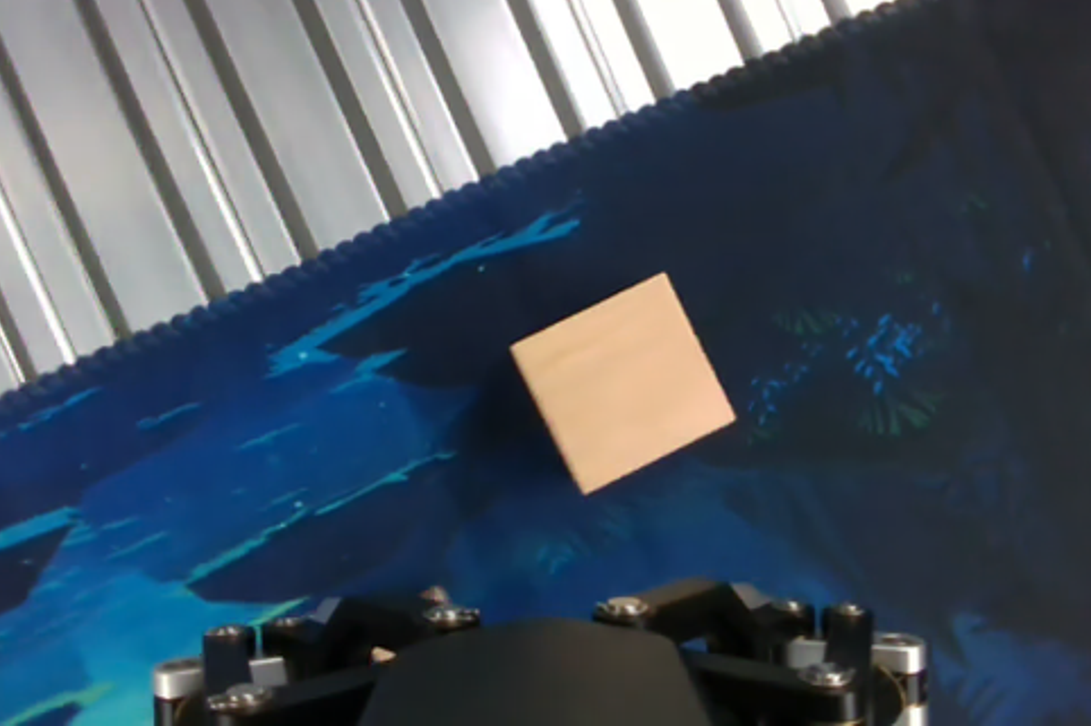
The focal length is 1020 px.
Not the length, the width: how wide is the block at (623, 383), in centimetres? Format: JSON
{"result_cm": 6.2}

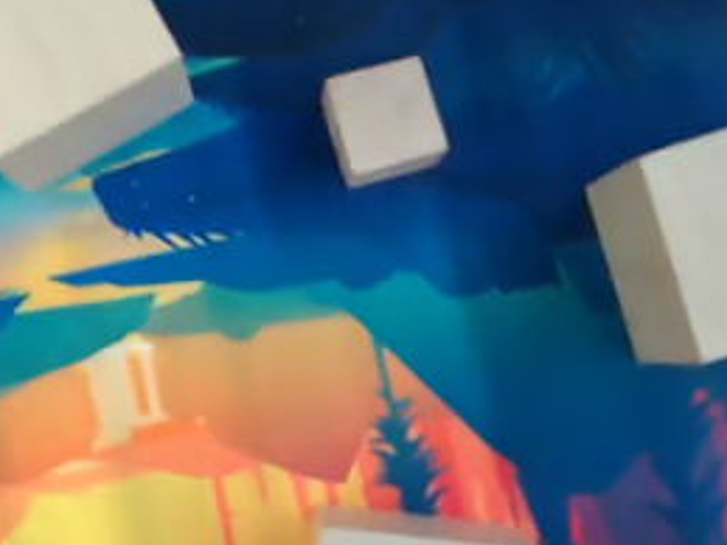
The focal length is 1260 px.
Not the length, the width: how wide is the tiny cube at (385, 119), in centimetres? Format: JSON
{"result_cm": 3.1}

